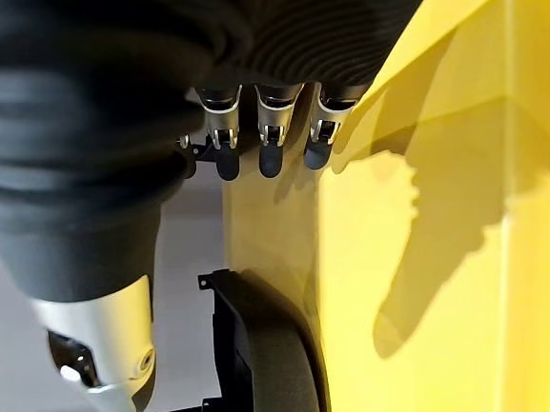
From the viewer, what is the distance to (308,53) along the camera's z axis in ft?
0.24

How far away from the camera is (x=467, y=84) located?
0.12 m

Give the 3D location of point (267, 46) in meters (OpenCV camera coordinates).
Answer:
(-0.002, -0.035, 0.069)

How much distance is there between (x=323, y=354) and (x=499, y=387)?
4.80 inches

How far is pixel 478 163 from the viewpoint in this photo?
0.11 m

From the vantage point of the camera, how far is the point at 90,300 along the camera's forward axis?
61mm

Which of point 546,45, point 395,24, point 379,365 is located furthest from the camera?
point 379,365

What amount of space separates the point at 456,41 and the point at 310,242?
0.459 feet

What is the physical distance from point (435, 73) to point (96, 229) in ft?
0.44

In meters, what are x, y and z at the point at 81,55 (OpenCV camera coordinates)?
(-0.026, -0.020, 0.041)

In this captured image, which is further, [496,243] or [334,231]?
[334,231]

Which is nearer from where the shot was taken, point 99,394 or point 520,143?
point 99,394

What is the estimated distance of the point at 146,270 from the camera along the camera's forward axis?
6.9 cm

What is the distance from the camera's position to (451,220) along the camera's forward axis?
0.401 ft

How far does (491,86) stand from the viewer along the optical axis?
109 mm

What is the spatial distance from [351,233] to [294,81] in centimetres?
11.4

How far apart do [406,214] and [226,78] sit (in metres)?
0.10

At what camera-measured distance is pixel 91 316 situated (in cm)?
6.4

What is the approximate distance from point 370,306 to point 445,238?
0.06 metres

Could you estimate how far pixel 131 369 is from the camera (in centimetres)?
7.6

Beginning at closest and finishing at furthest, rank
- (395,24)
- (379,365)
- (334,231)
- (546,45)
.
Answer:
(395,24)
(546,45)
(379,365)
(334,231)

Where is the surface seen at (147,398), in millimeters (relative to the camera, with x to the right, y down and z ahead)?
(-39, 59, 87)

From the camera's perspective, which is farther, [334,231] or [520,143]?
[334,231]
